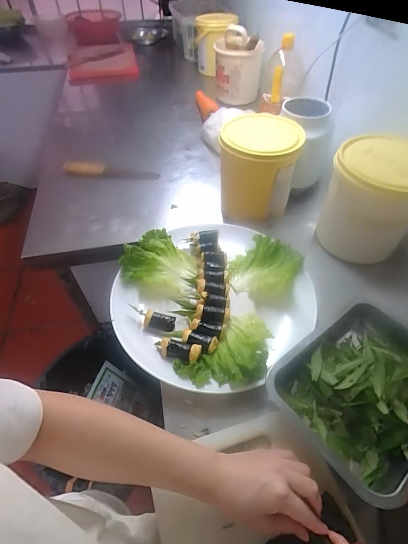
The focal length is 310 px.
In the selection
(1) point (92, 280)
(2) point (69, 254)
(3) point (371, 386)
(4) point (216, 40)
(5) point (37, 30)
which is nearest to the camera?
(3) point (371, 386)

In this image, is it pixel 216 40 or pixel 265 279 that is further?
pixel 216 40

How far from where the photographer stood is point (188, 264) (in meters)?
0.598

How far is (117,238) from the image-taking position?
73.2cm

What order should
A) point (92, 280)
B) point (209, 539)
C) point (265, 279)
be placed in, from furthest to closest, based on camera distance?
point (92, 280)
point (265, 279)
point (209, 539)

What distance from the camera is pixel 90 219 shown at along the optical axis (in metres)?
0.758

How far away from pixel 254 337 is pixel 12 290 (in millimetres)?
1488

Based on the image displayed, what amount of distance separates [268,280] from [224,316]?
0.103m

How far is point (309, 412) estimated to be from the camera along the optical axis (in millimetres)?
422

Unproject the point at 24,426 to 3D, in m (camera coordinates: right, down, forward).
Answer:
(-0.158, 0.136, 0.274)

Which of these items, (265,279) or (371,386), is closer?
(371,386)

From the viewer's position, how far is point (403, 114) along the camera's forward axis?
90.0 cm

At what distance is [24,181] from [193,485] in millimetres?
2006

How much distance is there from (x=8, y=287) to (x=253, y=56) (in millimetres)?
1497

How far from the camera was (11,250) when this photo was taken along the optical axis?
5.873 feet

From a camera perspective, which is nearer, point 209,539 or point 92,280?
point 209,539

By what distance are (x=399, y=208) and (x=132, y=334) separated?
48.6 cm

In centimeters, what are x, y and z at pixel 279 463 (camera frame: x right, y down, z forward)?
(8.2, 21.0, 33.9)

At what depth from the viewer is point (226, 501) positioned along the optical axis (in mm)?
319

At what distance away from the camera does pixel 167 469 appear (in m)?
0.320

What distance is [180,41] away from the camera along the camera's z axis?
153.6cm

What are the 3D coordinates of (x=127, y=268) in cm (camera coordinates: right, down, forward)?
(-14.0, -0.7, 56.4)

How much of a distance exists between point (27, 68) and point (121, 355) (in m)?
1.341
